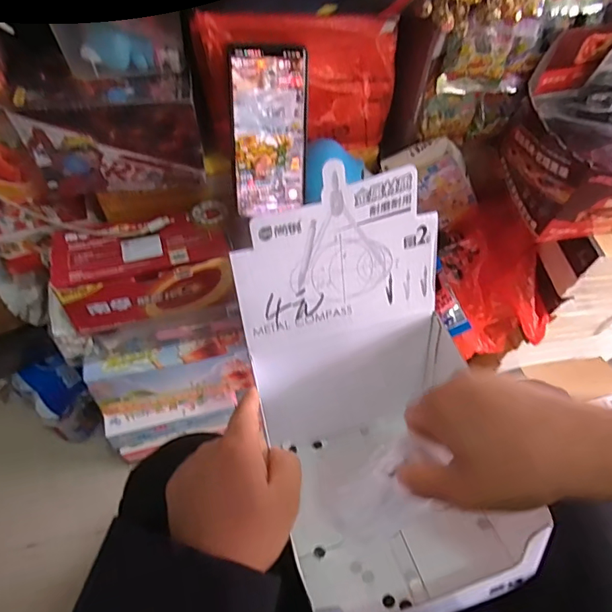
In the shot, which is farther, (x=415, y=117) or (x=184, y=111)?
(x=415, y=117)

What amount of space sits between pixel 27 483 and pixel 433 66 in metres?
1.741

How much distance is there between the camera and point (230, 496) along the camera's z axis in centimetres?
28.7

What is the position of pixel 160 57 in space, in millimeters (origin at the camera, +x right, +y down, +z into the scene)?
(-136, -233, 445)

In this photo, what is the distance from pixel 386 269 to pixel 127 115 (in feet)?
0.931

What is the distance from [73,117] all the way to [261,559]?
0.409 metres

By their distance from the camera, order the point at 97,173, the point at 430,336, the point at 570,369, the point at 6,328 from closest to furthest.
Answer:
1. the point at 430,336
2. the point at 97,173
3. the point at 6,328
4. the point at 570,369

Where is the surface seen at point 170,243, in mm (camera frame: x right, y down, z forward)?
(-155, -71, 540)

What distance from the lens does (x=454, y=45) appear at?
463 mm

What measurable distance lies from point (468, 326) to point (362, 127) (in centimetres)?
26.8

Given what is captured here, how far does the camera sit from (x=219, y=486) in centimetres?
29.0

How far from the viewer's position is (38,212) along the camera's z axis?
0.552m

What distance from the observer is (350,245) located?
37.5 centimetres

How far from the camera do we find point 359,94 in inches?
19.45

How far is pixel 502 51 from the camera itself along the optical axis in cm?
46.8

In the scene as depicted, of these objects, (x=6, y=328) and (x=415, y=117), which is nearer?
(x=415, y=117)

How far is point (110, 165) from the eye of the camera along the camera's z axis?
48.6 cm

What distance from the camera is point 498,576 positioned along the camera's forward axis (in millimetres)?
353

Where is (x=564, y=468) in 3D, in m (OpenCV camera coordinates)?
(0.122, 0.076, 0.223)

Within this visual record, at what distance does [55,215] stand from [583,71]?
0.593 m

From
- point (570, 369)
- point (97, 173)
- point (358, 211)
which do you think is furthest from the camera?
point (570, 369)

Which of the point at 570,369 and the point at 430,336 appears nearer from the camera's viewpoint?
the point at 430,336

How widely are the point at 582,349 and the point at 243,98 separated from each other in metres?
0.697
